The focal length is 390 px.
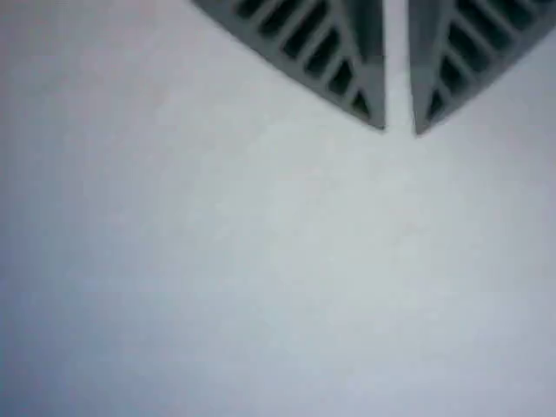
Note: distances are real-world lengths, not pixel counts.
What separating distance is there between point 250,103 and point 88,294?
155mm

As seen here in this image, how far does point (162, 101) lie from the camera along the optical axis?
27.4 cm

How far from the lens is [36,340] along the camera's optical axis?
19.3 cm

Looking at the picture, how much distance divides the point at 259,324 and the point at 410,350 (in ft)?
0.232

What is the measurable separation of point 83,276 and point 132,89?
0.465 ft

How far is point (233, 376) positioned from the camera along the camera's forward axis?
0.179 m

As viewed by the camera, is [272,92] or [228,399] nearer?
[228,399]

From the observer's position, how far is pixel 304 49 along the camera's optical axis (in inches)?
2.72

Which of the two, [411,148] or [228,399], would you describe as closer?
[228,399]

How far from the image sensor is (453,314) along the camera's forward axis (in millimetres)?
187

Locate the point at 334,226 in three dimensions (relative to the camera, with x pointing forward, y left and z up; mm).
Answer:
(215, -31, -10)

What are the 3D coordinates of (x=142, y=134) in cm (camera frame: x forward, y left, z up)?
(26.0, 8.9, 4.9)

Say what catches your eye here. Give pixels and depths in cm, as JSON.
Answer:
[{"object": "white paper", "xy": [261, 278], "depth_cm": 20.2}]

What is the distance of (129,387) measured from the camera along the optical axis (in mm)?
179

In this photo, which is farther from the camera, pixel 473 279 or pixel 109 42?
pixel 109 42

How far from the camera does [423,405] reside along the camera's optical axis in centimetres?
16.8

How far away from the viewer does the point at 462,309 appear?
0.188 m

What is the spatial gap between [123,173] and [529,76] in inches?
10.74
